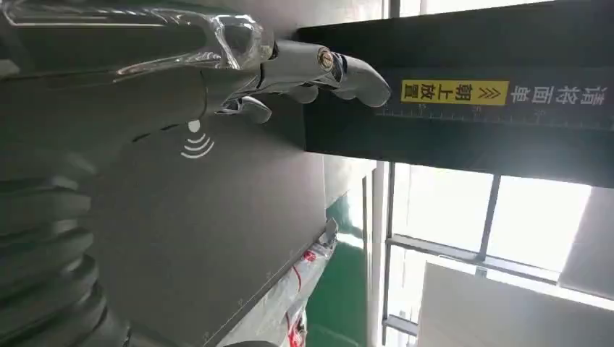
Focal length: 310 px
The distance from the camera to the spot at pixel x=510, y=121 is 27.9 cm.
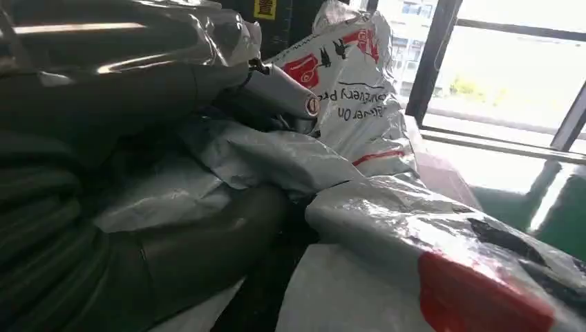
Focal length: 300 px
The distance from the camera to the spot at pixel x=278, y=18 is 27.9 cm.
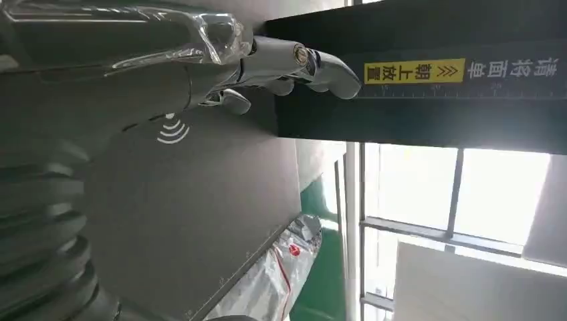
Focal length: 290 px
The distance from the camera to the spot at pixel x=537, y=61 is 24.2 cm.
